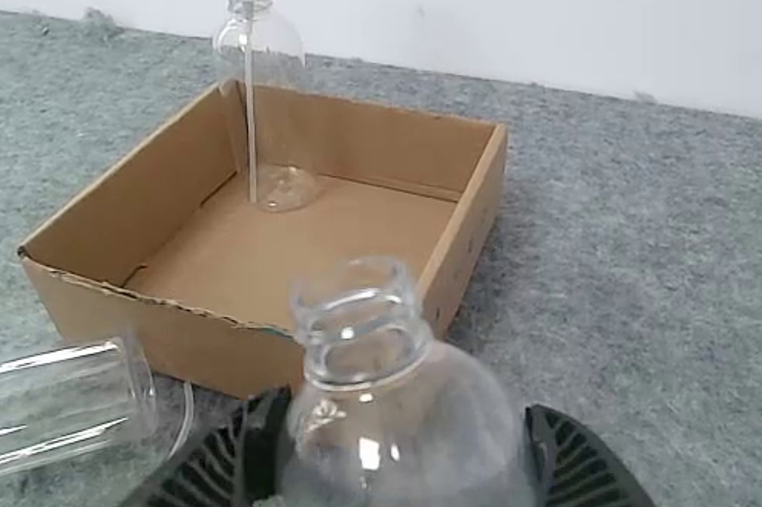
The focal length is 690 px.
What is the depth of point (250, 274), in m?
0.347
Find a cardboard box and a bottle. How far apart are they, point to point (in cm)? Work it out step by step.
Cardboard box: at (160, 251), depth ≈ 35.8 cm
Bottle: at (405, 489), depth ≈ 10.9 cm
Gap across the image ≈ 13.2 cm
Depth gap = 35.8 − 10.9 = 24.9 cm
Straight-line distance = √(gap across the image² + depth gap²) = √(13.2² + 24.9²) = 28.2 cm
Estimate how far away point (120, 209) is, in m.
0.326
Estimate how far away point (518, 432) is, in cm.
11.7
